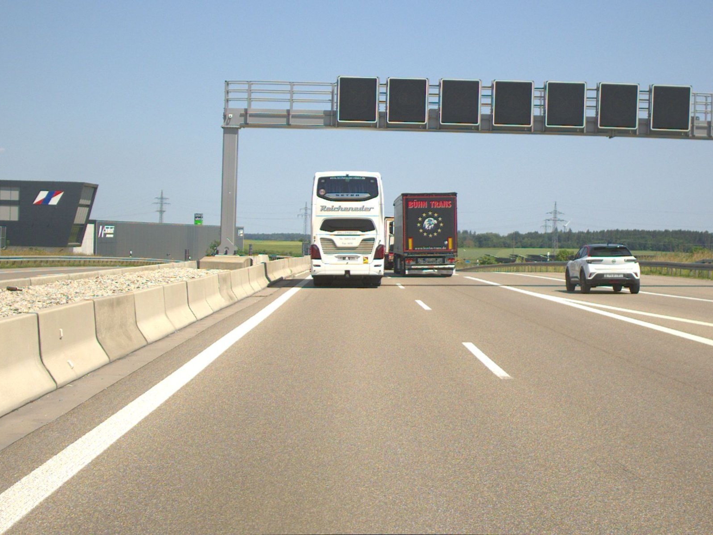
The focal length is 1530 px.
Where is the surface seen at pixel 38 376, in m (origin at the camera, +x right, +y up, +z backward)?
(-3.09, -1.06, -14.87)

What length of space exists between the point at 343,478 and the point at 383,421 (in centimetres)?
315

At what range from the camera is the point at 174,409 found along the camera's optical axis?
13.8m

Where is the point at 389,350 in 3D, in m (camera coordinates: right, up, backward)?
(0.45, -1.14, -21.09)

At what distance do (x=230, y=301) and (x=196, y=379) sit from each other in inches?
707

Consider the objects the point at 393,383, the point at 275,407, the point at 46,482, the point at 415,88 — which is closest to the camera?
the point at 46,482

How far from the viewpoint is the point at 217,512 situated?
28.2ft

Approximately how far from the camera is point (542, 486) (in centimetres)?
958

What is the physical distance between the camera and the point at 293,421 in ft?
42.3

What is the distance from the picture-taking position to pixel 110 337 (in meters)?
19.4

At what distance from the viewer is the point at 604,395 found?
15142 mm

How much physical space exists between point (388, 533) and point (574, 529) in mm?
994

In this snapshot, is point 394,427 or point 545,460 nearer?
point 545,460

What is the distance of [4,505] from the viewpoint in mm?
8713

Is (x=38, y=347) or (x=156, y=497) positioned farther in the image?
(x=38, y=347)

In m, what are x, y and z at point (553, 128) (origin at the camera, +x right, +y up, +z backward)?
(7.00, 4.91, -54.22)

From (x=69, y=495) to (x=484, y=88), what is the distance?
45873 mm

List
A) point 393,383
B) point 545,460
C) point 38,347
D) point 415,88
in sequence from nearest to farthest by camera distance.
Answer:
point 545,460 < point 38,347 < point 393,383 < point 415,88

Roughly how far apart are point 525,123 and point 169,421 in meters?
42.2

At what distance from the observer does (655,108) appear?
53.5 metres

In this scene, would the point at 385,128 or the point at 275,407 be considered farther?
the point at 385,128

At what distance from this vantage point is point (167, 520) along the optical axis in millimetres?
8263

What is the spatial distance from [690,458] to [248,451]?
10.3 ft
